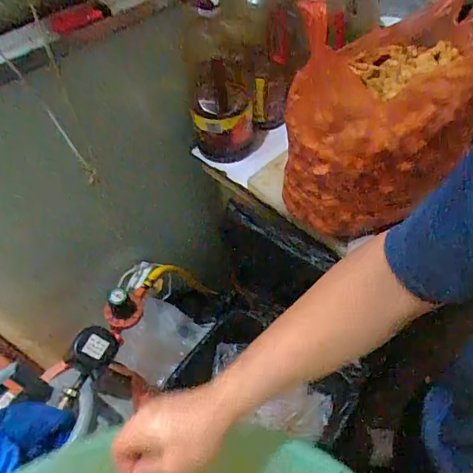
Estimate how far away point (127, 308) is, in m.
0.76
